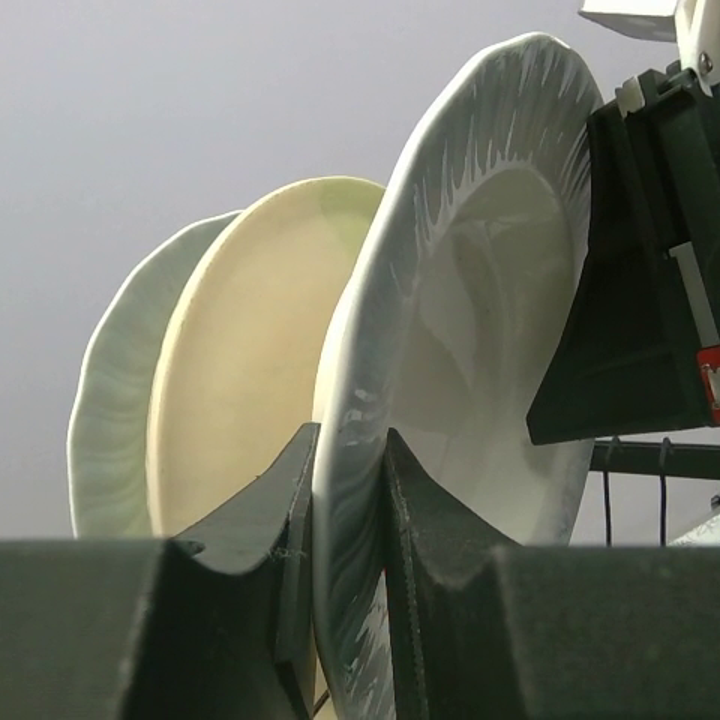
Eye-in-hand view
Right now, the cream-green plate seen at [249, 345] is 0.05 metres from the gripper tips.
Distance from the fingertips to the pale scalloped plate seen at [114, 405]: 0.09 metres.
